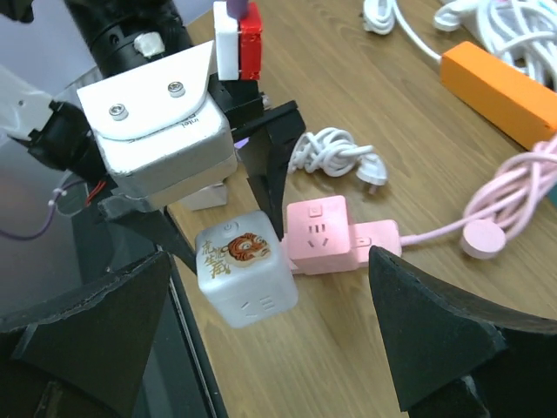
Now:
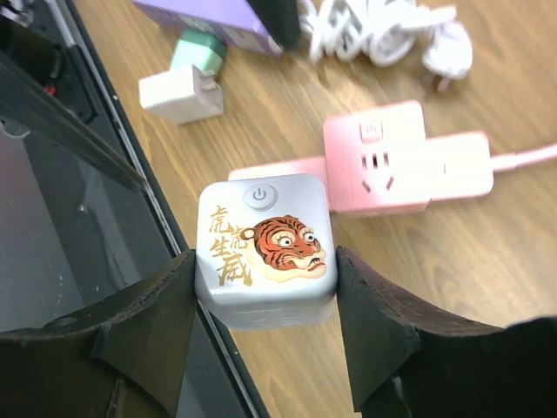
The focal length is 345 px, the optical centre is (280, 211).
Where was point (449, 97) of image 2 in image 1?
[378, 199]
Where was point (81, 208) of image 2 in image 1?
[107, 269]
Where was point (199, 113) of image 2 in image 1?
[209, 203]
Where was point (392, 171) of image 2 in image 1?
[326, 234]
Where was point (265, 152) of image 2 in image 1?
hidden
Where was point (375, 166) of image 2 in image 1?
[317, 232]
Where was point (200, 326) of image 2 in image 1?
[189, 367]
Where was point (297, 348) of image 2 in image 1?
[265, 383]
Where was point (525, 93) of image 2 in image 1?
[424, 198]
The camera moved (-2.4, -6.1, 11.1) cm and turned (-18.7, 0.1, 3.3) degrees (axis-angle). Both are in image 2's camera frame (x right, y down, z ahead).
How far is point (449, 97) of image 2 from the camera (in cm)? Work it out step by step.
Match in image 1: (378, 199)
Lens distortion: small
Corrected for the turn = (378, 199) rotated by (18.7, -0.1, -3.3) degrees = (380, 75)
Shift in x = 380 − 449 = -69 px
Pixels from centre = 380 − 280 = 100 px
Depth = (focal length × move right − pixels from centre × move ahead) ÷ shift = (345 × (-2.4) − 100 × 11.1) ÷ (-69) = (-828 − 1110) ÷ (-69) = -1938 ÷ (-69) = 28.1 cm
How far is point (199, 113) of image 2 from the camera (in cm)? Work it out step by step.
Match in image 1: (209, 203)
Lens distortion: small
Corrected for the turn = (209, 203) rotated by (18.7, -0.1, -3.3) degrees = (200, 90)
Shift in y = 90 − 113 = -23 px
Pixels from centre = 90 − 211 = -121 px
Depth = (focal length × move down − pixels from centre × move ahead) ÷ shift = (345 × (-6.1) − (-121) × 11.1) ÷ (-23) = (-2104.5 − (-1343.1)) ÷ (-23) = -761.4 ÷ (-23) = 33.1 cm
